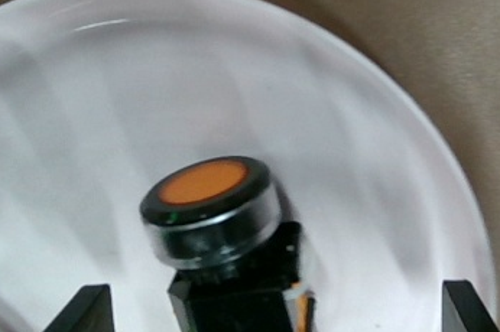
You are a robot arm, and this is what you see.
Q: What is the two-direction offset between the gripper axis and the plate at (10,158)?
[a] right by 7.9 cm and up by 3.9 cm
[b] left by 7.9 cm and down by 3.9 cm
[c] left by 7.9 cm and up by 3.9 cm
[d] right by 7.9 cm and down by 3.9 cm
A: [c] left by 7.9 cm and up by 3.9 cm
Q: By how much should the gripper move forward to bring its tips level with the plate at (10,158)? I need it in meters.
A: 0.006 m
